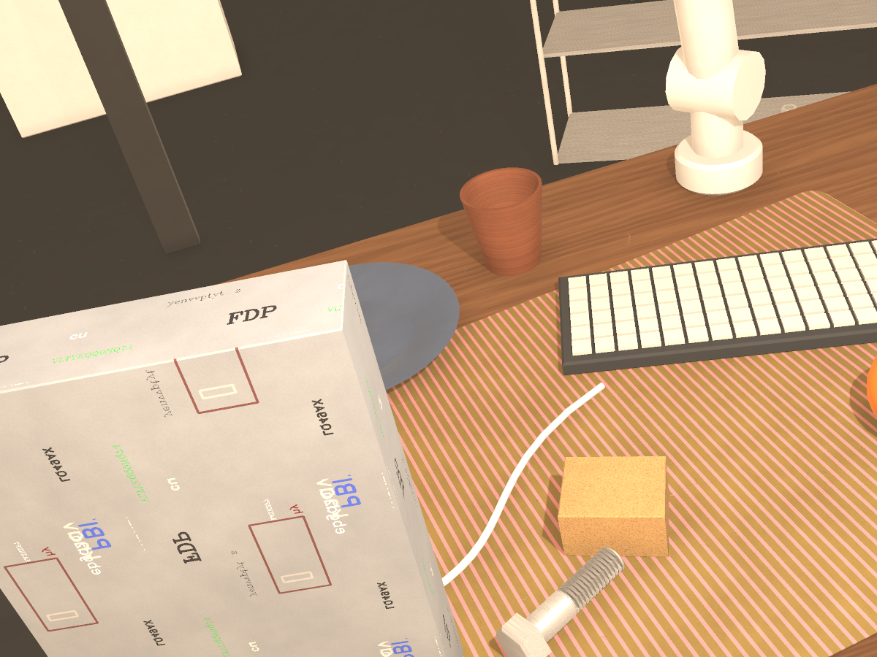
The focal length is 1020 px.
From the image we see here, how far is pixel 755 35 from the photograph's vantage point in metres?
2.164

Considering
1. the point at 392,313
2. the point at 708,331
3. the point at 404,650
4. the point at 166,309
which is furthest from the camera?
the point at 392,313

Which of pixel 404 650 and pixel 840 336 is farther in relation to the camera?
pixel 840 336

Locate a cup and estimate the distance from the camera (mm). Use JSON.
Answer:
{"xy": [508, 225], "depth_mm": 946}

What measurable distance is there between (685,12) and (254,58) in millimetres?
2770

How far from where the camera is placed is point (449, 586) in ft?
2.297

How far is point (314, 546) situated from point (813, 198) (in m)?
0.686

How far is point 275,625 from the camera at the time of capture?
54.8 cm

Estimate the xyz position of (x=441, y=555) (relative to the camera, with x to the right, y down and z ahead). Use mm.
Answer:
(2, 162, 724)

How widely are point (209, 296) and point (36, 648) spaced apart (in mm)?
1301

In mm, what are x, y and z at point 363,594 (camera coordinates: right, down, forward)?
(-39, 140, 536)

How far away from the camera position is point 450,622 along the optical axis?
0.618 metres

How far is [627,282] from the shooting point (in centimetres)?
91.6

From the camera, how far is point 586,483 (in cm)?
69.7

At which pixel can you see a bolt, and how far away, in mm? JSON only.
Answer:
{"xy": [559, 607], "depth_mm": 639}

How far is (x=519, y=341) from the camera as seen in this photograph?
2.966 feet

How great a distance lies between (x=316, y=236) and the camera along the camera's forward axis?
2.415 metres

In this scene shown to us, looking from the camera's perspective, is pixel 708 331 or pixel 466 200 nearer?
pixel 708 331

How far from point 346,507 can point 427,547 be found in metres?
0.095
